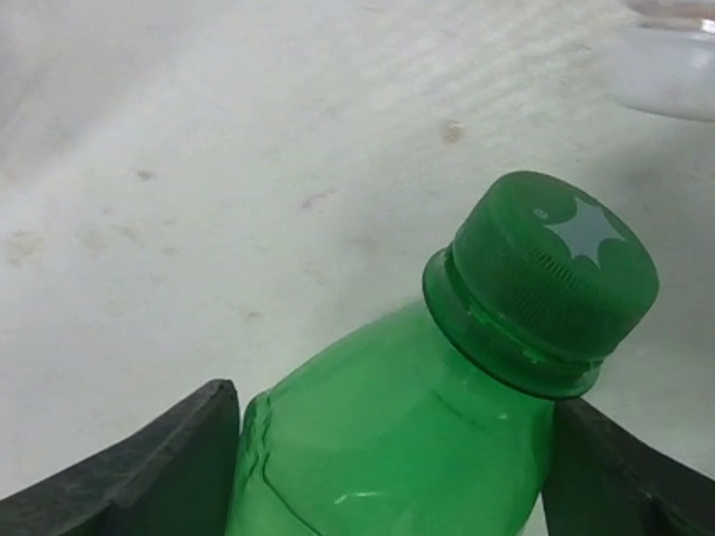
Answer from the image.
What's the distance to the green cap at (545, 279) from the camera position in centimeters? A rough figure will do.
11 cm
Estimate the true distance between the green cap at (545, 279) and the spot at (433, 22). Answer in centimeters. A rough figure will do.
8 cm
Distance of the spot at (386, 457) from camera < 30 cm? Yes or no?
yes
